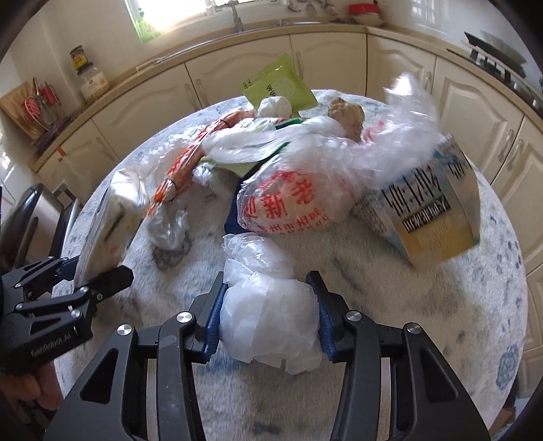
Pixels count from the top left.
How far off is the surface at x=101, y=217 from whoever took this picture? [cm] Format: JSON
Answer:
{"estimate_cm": 11.3}
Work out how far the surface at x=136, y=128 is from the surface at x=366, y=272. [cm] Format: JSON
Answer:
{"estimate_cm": 89.2}
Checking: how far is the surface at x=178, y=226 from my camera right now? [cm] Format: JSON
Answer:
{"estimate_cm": 16.4}
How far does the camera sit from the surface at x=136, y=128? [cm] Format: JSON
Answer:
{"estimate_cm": 65.9}
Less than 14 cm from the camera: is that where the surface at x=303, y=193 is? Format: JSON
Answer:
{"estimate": true}
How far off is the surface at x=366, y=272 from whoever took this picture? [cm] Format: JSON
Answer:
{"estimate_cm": 12.2}
